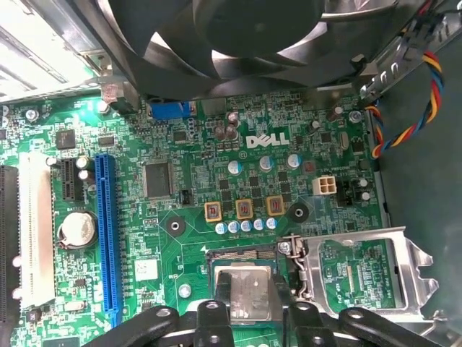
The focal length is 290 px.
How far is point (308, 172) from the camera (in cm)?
17.3
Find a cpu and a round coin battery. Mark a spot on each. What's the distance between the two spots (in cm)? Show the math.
Cpu: pixel (247, 289), depth ≈ 15.7 cm
Round coin battery: pixel (76, 229), depth ≈ 16.4 cm
Offset in the image plane ≈ 10.3 cm
Depth offset = 16.4 - 15.7 = 0.7 cm
Straight-line distance = √(offset in the image plane² + depth offset²) = √(10.3² + 0.7²) = 10.3 cm
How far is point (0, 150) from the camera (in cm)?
17.7
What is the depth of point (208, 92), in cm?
12.7
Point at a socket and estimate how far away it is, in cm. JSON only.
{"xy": [242, 254], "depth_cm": 16.5}
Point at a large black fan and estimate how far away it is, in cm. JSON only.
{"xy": [238, 36], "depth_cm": 8.5}
